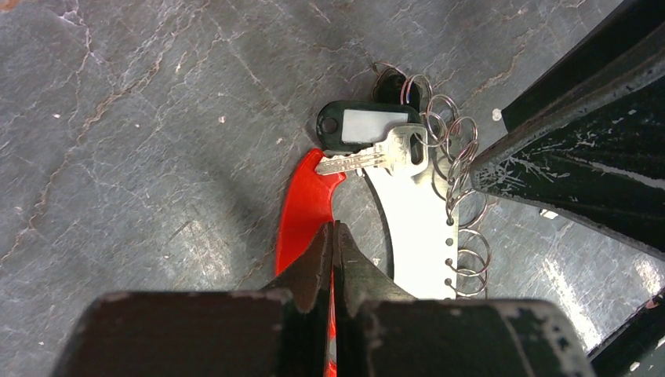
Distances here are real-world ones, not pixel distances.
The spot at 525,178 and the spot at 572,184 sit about 14 millimetres from each other.
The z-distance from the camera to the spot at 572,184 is 104 millimetres.
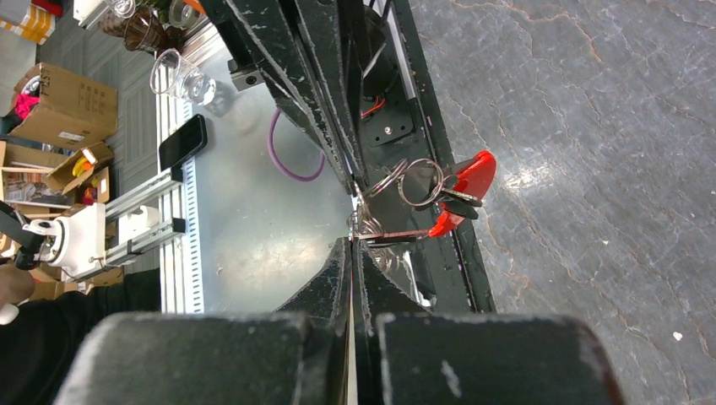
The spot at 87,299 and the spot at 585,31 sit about 1210 millimetres from each other.
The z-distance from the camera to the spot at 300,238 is 566 millimetres.
